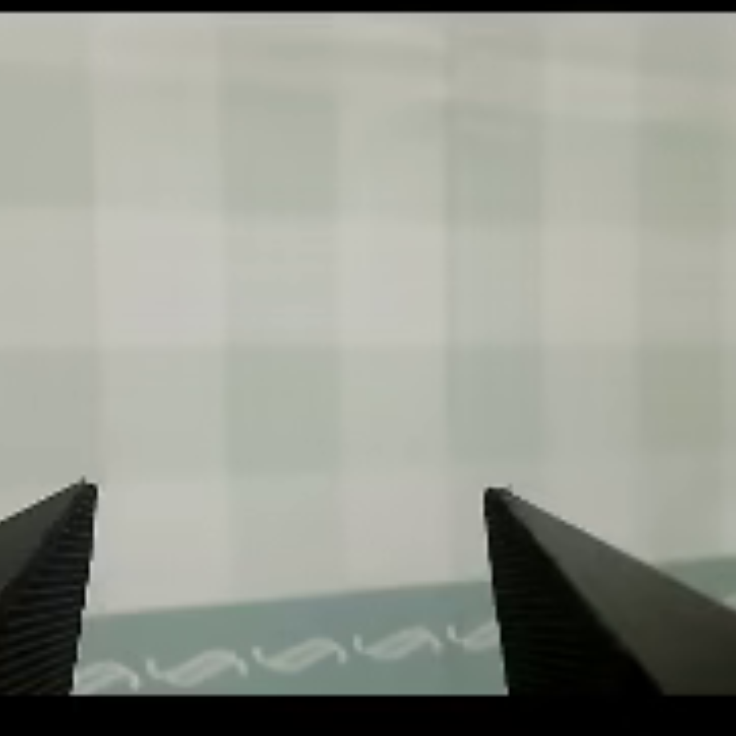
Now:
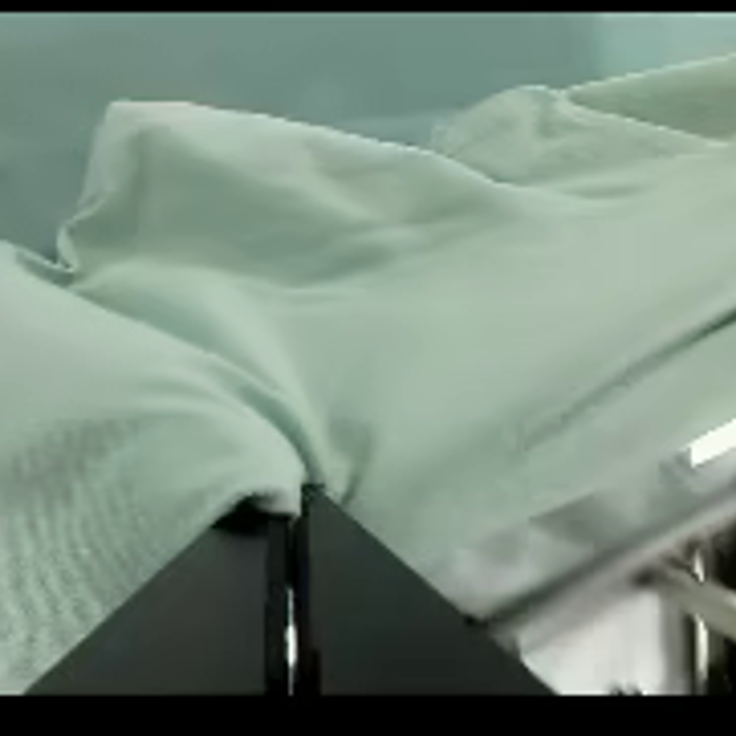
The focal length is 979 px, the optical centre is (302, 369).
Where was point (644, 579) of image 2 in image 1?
out of view
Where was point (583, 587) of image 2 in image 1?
out of view
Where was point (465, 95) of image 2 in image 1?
out of view
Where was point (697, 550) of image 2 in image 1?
out of view
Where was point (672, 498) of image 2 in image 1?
out of view
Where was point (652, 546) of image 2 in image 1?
out of view
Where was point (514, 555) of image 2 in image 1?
out of view
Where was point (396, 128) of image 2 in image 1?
out of view
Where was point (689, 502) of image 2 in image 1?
out of view
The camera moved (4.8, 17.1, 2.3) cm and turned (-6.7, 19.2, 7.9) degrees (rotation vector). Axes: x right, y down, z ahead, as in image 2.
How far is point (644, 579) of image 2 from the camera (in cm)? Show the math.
In image 1: out of view, so can't triangulate
Depth by eye ≈ 57.5 cm
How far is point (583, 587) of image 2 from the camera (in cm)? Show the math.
In image 1: out of view, so can't triangulate
Depth by eye ≈ 54.2 cm
